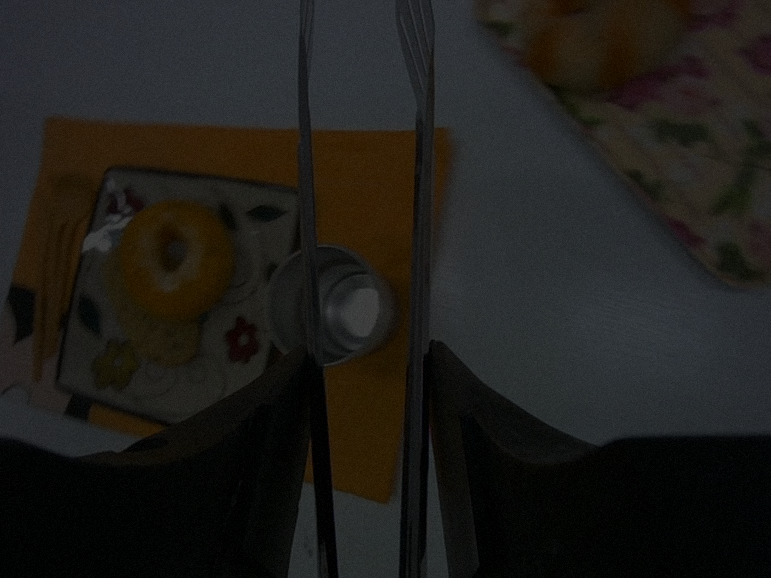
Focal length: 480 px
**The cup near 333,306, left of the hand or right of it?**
left

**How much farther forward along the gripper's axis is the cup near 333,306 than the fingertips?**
14.5 cm

